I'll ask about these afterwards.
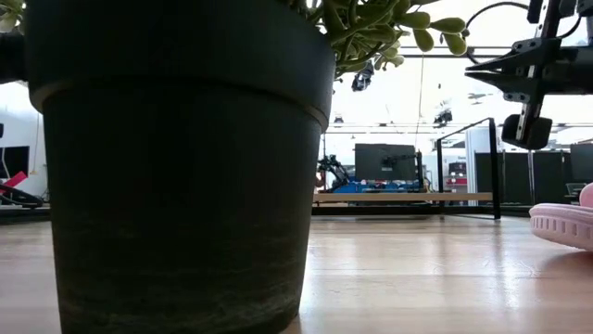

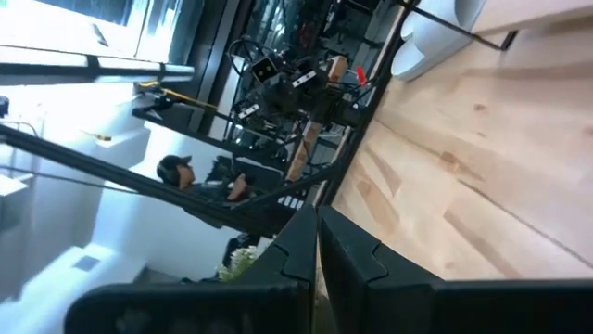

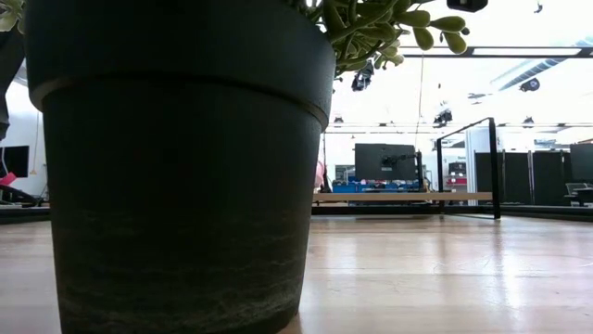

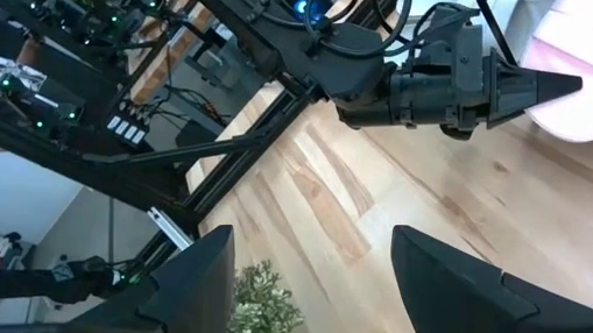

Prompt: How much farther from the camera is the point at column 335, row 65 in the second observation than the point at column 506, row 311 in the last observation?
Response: 1650 millimeters

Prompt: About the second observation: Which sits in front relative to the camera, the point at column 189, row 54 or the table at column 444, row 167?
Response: The table at column 444, row 167

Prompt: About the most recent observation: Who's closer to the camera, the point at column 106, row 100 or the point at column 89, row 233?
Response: The point at column 106, row 100

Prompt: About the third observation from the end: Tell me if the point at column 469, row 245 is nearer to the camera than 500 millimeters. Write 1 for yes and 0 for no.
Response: 1

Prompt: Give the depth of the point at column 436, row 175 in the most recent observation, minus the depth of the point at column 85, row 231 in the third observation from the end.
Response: -3533 millimeters

